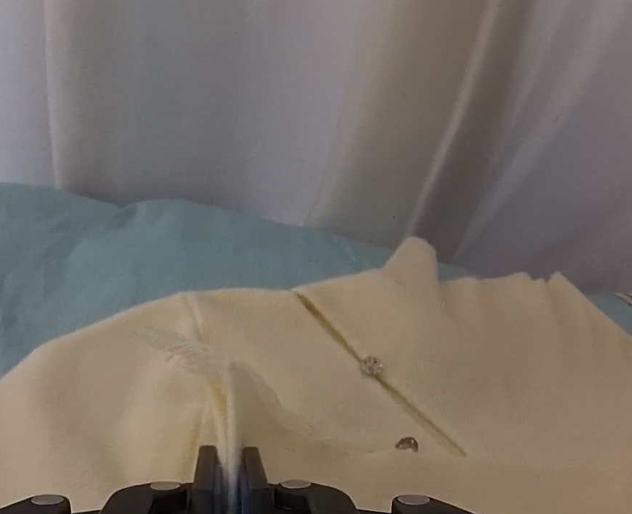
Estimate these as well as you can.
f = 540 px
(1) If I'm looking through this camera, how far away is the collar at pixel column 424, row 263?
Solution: 28.4 cm
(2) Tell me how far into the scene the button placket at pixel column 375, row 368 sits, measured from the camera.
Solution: 23.3 cm
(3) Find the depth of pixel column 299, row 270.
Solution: 29.3 cm
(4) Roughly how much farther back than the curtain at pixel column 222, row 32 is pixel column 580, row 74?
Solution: 5.6 cm
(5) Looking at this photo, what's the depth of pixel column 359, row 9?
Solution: 27.0 cm
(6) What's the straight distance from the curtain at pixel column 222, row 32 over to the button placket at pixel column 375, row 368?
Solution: 19.3 cm
